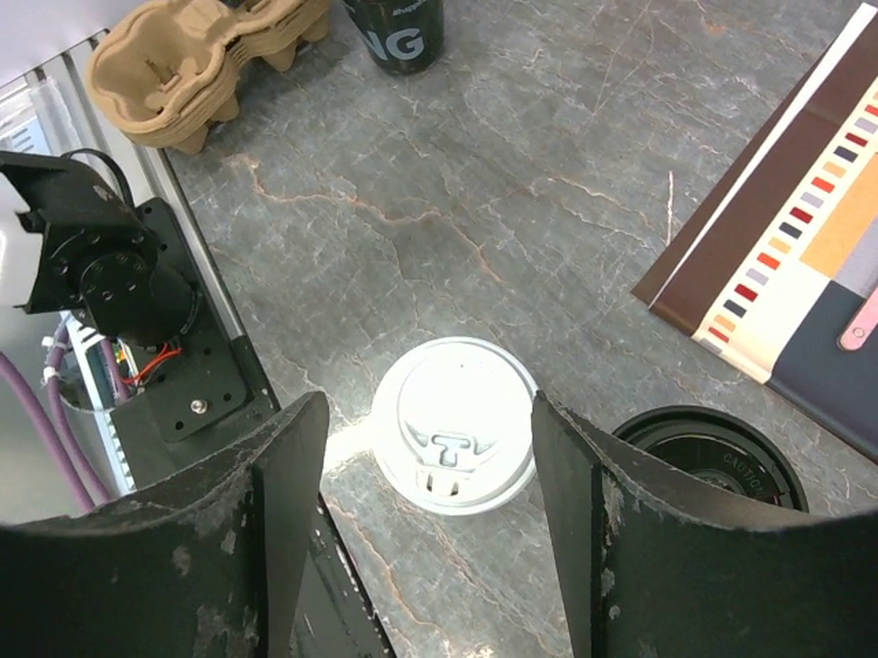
What forward advance puts the fingertips level with the white plastic lid seen at <453, 403>, in millimetres? 63 millimeters.
What forward advance puts the fingertips level with the black paper cup seen at <404, 30>, in millimetres? 343 millimeters.
is it lined up with the white plastic lid seen at <453, 403> within 41 millimeters or not No.
Say whether the arm needs to shift left or right to align with the black paper cup seen at <404, 30>. Left.
